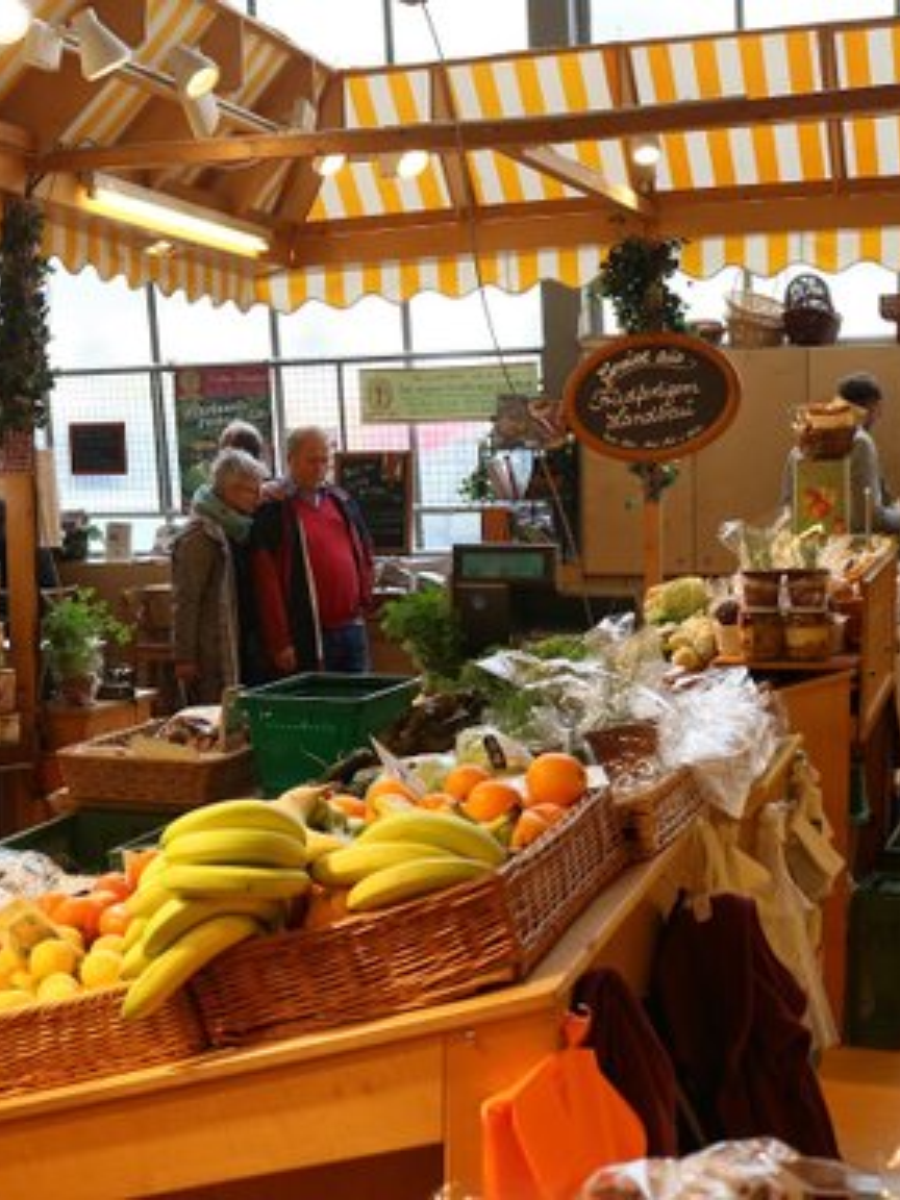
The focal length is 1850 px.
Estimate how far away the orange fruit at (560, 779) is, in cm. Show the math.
Edges: (524, 779), (587, 779)
True size ~ 10.1 cm
Size in the image = 587 - 524 = 63 px
Distance from the camera = focal length * true size / size in the image = 1850 * 10.1 / 63 = 296.6 cm
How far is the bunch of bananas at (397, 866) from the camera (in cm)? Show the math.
Edges: (316, 881), (487, 830)
True size ~ 24.8 cm
Size in the image = sqrt((487 - 316)**2 + (881 - 830)**2) = 178 px
Distance from the camera = focal length * true size / size in the image = 1850 * 24.8 / 178 = 257.8 cm
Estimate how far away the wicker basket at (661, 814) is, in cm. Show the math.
Edges: (621, 830), (705, 798)
True size ~ 14.9 cm
Size in the image = sqrt((705 - 621)**2 + (830 - 798)**2) = 90 px
Distance from the camera = focal length * true size / size in the image = 1850 * 14.9 / 90 = 306.3 cm
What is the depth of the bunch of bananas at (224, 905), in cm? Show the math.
Edges: (124, 957), (310, 832)
True size ~ 30.9 cm
Size in the image = sqrt((310 - 124)**2 + (957 - 832)**2) = 224 px
Distance from the camera = focal length * true size / size in the image = 1850 * 30.9 / 224 = 255.2 cm
